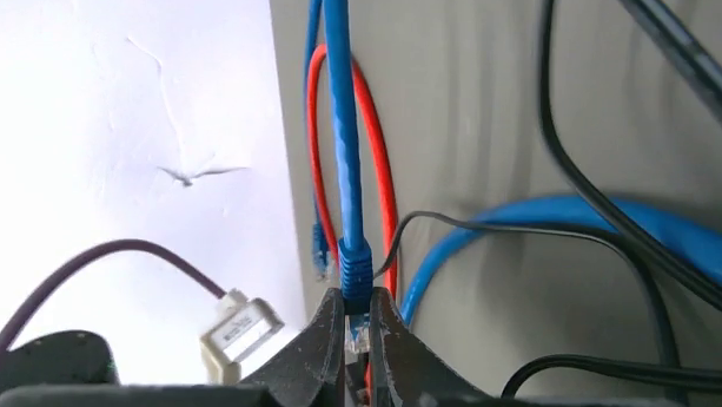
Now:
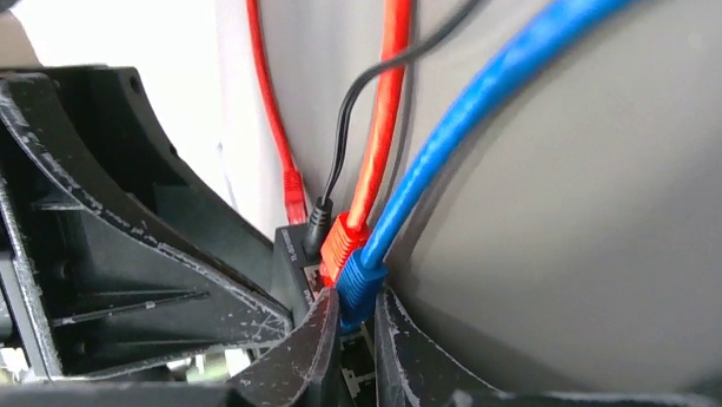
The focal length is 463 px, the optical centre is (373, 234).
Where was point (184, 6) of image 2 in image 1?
[275, 230]
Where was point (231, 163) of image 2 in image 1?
hidden
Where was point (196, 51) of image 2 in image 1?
[284, 258]
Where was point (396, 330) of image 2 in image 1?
on the gripper
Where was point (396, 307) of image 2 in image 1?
on the gripper
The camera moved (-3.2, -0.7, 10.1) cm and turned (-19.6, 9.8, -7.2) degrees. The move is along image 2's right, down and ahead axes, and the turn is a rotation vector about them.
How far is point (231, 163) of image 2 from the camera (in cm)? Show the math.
Match in image 1: hidden, so can't triangulate
Estimated depth ≈ 44.0 cm
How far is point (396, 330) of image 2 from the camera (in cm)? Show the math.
Match in image 1: it moves with the camera, so can't triangulate
Estimated depth ≈ 10.5 cm
